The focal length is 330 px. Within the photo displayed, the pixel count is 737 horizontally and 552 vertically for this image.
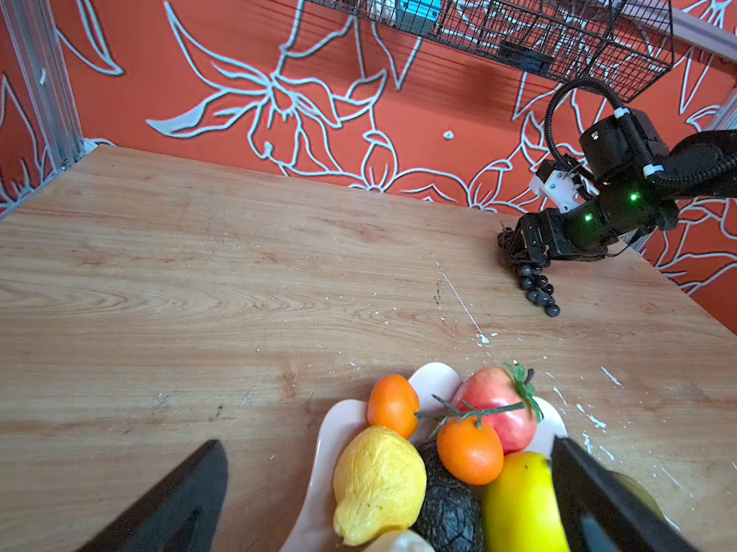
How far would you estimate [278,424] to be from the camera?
291 millimetres

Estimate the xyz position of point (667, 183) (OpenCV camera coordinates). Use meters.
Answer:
(0.310, -0.089, 0.323)

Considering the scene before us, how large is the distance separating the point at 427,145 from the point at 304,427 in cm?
52.4

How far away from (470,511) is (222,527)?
0.539 ft

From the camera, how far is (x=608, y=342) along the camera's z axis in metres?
0.472

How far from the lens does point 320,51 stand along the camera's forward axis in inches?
20.69

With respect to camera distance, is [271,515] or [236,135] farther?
[236,135]

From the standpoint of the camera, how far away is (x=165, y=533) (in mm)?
75

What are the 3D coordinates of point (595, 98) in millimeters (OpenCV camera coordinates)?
(447, -327, 616)

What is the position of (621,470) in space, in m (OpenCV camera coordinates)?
(0.254, 0.182, 0.322)

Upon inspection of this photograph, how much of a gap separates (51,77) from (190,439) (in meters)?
0.543

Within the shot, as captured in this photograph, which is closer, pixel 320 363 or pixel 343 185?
pixel 320 363

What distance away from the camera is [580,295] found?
1.821 ft

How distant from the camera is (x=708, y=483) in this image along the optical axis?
0.331 meters

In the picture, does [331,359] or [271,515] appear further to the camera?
[331,359]

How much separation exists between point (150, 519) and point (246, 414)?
23.7 cm

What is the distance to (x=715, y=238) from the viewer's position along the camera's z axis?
2.196 ft

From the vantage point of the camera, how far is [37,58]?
0.476 m

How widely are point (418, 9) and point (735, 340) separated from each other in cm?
74.0

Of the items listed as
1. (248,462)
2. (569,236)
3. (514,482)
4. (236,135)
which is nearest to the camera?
(514,482)

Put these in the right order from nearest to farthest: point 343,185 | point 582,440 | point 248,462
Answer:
point 248,462 → point 582,440 → point 343,185

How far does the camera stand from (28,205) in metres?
0.423

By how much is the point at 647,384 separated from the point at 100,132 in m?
0.890
